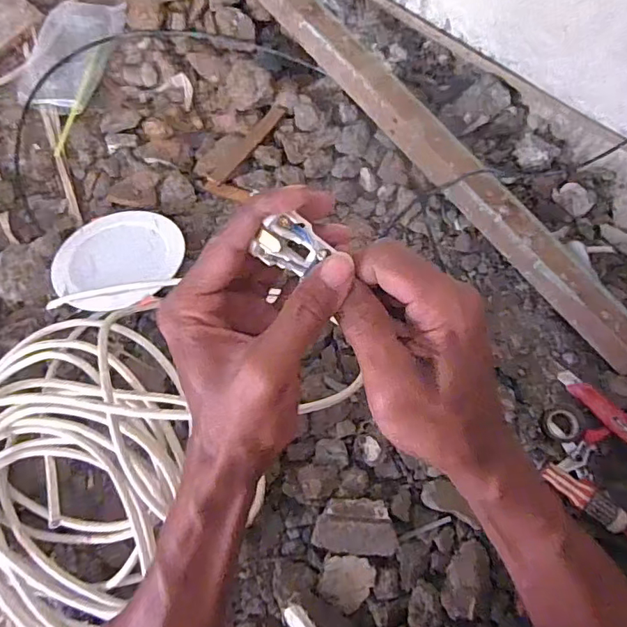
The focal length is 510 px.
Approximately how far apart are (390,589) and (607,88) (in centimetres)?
71.9

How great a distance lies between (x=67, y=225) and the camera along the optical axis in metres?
0.81

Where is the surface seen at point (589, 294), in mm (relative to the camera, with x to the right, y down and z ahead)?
(380, -26, 677)

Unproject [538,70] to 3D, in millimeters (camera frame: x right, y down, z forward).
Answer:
(334, -360, 730)

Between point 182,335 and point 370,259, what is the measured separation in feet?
0.32

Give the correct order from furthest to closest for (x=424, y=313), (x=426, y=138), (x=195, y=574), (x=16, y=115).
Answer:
1. (x=16, y=115)
2. (x=426, y=138)
3. (x=195, y=574)
4. (x=424, y=313)

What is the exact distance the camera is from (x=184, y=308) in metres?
0.25

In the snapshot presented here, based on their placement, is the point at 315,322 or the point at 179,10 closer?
the point at 315,322

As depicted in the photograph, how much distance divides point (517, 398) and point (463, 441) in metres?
0.51

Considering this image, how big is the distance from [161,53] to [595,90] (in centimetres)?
69.7

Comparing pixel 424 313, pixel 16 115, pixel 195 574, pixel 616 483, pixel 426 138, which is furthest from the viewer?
pixel 16 115

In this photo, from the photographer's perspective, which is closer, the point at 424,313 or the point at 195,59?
the point at 424,313

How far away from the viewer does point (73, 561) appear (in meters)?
0.69

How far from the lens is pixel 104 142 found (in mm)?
849

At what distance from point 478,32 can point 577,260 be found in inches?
15.02

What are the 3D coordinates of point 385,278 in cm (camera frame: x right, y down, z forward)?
(3.5, -1.7, 23.9)

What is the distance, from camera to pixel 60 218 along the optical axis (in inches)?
32.24

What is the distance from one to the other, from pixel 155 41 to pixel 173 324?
2.695 feet

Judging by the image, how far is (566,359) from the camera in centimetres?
69.5

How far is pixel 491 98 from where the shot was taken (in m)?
0.77

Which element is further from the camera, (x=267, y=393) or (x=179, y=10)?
(x=179, y=10)

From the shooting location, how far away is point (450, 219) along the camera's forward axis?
0.76 meters

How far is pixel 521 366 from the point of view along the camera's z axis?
699 mm
